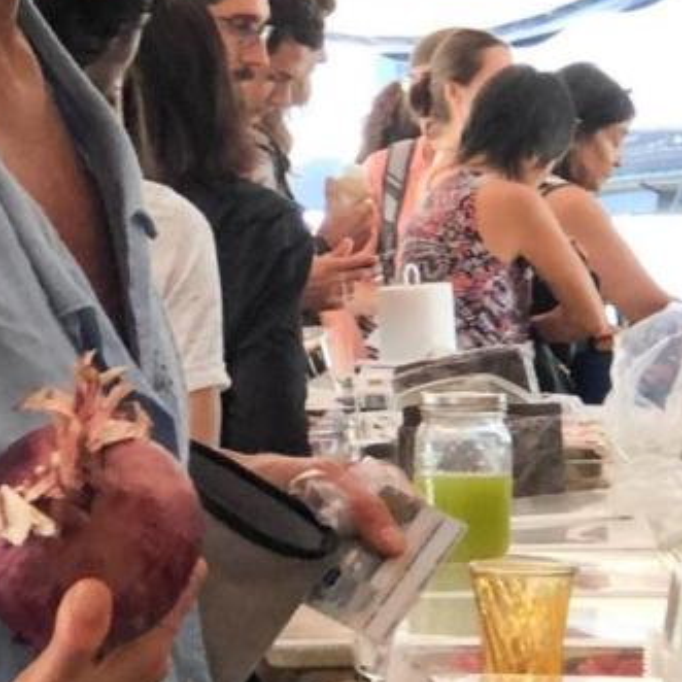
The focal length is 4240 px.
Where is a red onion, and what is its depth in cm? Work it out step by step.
Location: (83, 514)
Edges: (42, 641), (124, 378)
Size in the image = sqrt((124 - 42)^2 + (641 - 378)^2) = 275 px
Physical size: about 12.5 cm
Distance from the camera = focal length * physical size / size in the image = 4240 * 12.5 / 275 = 192.7 cm
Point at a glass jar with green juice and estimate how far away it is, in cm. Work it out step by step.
Location: (466, 479)
Edges: (466, 384), (472, 627)
Size in the image = sqrt((472 - 466)^2 + (627 - 384)^2) = 243 px
Physical size: about 20.0 cm
Distance from the camera = focal length * physical size / size in the image = 4240 * 20.0 / 243 = 349.0 cm
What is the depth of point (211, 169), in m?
4.097
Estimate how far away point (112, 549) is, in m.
1.915
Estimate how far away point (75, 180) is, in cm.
219.5
